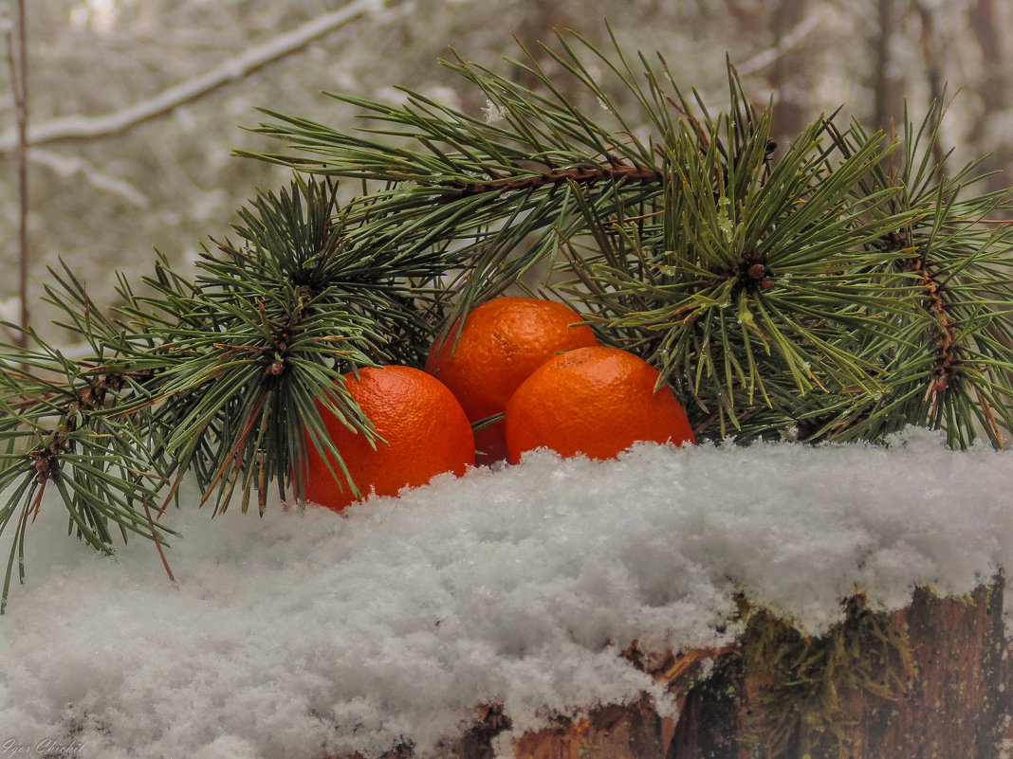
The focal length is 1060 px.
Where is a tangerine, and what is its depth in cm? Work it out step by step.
Location: (593, 406)
Endpoints: (507, 411), (678, 401)
Size in pixels = sqrt((678 - 507)^2 + (411 - 401)^2) = 171 px
Real size ≈ 5.9 cm
Distance from the camera = focal length * real size / size in pixels = 1060 * 5.9 / 171 = 36.6 cm
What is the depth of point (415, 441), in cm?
37.0
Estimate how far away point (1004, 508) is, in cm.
34.0
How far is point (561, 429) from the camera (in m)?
0.365
